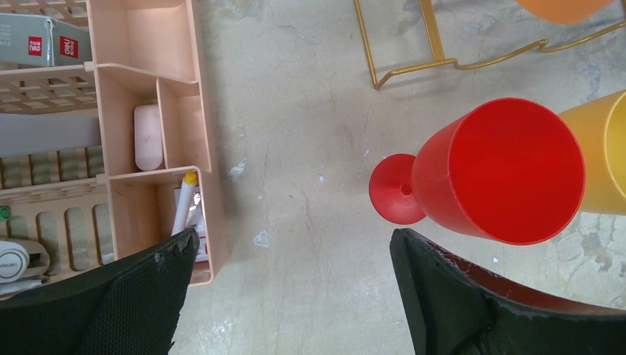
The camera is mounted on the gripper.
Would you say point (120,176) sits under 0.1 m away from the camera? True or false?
false
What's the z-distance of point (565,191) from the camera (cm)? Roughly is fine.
Estimated at 18 cm.
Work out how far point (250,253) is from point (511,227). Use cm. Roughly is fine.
22 cm
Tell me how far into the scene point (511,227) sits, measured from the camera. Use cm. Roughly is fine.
About 19 cm from the camera.
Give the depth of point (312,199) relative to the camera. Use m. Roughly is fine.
Maybe 0.32 m.
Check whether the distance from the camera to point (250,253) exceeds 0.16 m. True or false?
true
